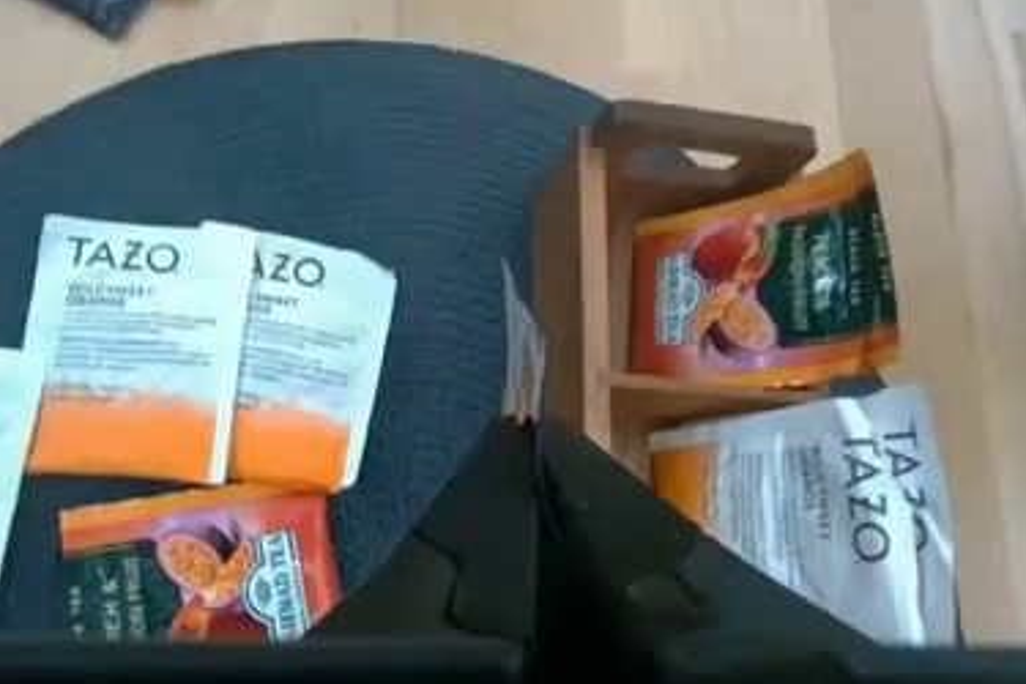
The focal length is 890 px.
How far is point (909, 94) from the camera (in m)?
0.376
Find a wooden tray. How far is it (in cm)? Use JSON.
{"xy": [586, 253], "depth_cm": 26.4}
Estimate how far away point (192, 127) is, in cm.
30.0
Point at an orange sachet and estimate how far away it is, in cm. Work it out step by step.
Location: (759, 277)
Opposite edges: (632, 308), (889, 257)
Size in pixels = sqrt((889 - 632)^2 + (308 - 257)^2) = 262 px
Physical size: about 7.9 cm
Distance from the camera = focal length * physical size / size in pixels = 890 * 7.9 / 262 = 26.8 cm
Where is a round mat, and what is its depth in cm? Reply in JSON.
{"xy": [108, 168], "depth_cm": 29.0}
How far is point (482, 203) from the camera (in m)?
0.315
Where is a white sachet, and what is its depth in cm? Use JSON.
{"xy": [805, 499], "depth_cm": 24.2}
